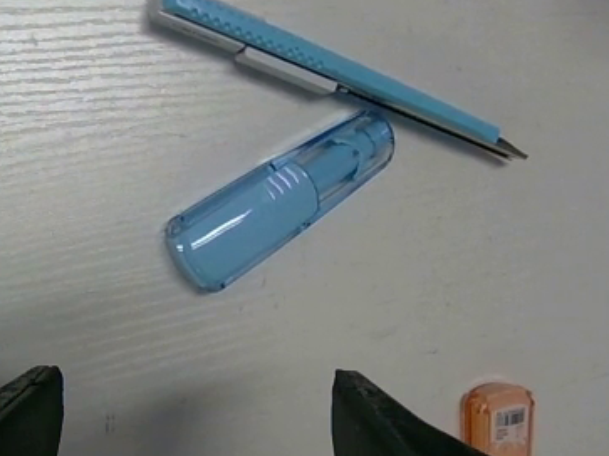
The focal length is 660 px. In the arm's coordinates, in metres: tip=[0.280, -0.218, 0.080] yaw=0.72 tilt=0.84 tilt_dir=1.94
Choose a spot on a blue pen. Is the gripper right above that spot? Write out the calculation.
Blue pen: pixel (260, 47)
Going straight down, the gripper lands at: (128, 339)
Offset right in the picture ≈ 0.038 m
Offset up in the picture ≈ 0.090 m
Picture right, in the arm's axes = (cos(yaw), sin(yaw)) = (cos(0.72), sin(0.72)) = (0.752, 0.659)
Picture up, in the arm's axes = (-sin(yaw), cos(yaw)) = (-0.659, 0.752)
Move = offset right × picture right + offset up × picture up = 0.038 × (0.752, 0.659) + 0.090 × (-0.659, 0.752) = (-0.031, 0.093) m
Goal = tip + move = (0.280, -0.218) + (-0.031, 0.093) = (0.249, -0.125) m
Length of the move = √((-0.031)² + 0.093²) = 0.098 m
Lined up (within 0.02 m)? 0.098 ≥ 0.02, so no
